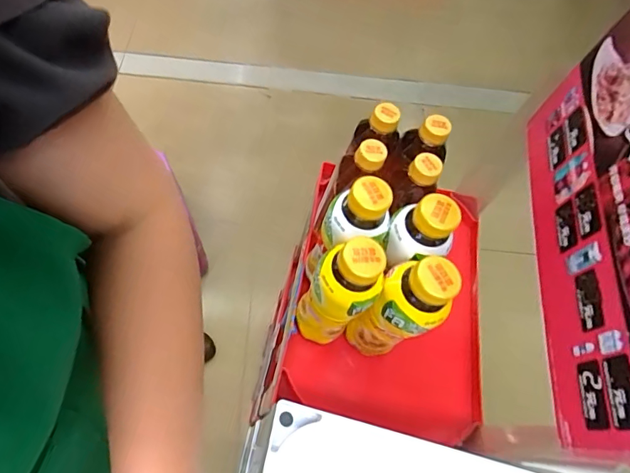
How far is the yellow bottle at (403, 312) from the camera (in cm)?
45.1
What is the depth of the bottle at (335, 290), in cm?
45.8
